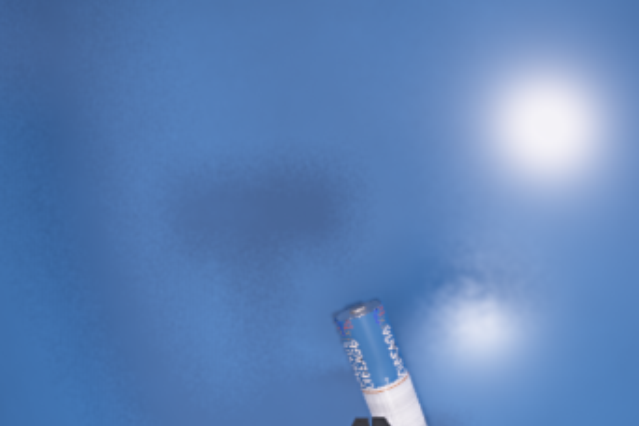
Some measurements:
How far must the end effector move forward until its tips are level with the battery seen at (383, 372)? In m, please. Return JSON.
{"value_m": 0.037}

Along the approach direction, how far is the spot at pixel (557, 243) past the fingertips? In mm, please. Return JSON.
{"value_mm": 53}

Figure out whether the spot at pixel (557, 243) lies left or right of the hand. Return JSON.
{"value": "right"}

